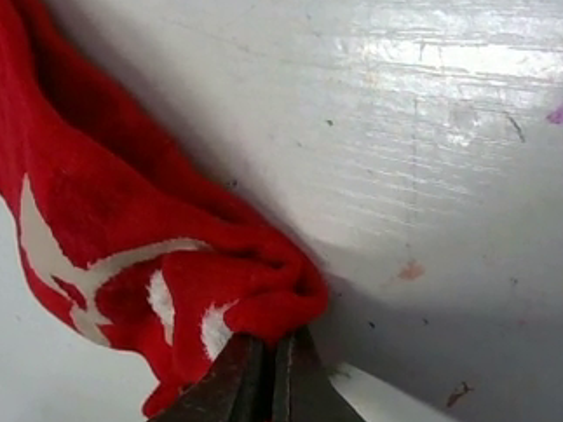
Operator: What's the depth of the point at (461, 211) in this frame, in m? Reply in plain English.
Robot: The range from the camera to the point at (461, 211) is 0.111 m.
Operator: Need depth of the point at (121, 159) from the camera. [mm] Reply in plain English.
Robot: Measured from the camera, the point at (121, 159) is 146 mm away.
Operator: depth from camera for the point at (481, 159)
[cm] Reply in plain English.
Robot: The point at (481, 159) has a depth from the camera of 10.4 cm.
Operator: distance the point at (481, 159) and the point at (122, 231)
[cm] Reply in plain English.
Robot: The straight-line distance between the point at (481, 159) and the point at (122, 231) is 7.8 cm.
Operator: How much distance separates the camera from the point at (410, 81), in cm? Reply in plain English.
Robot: From the viewpoint of this photo, the point at (410, 81) is 10.7 cm away.
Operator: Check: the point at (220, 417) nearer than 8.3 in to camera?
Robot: Yep.
